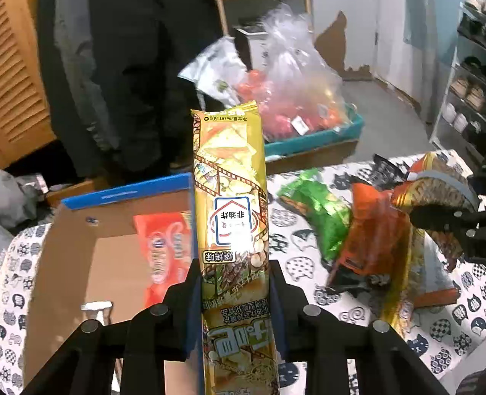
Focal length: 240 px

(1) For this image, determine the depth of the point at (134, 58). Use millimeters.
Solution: 397
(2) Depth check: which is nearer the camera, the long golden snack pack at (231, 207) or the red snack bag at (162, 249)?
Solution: long golden snack pack
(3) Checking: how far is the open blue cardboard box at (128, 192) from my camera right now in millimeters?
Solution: 297
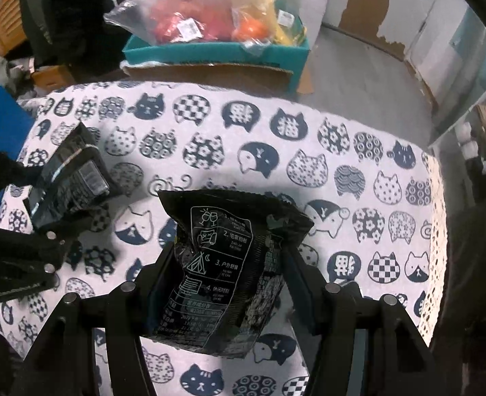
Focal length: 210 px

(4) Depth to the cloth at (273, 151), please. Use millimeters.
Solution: 202
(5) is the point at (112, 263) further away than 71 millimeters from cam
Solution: Yes.
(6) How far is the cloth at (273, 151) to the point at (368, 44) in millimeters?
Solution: 1549
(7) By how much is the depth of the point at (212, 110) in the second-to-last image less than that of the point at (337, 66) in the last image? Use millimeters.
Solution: 280
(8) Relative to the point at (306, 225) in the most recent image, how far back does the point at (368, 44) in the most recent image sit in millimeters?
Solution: 864
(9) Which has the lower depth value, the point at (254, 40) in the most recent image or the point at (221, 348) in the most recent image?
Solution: point at (221, 348) in the most recent image
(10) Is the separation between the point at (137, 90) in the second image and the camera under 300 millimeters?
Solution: Yes.
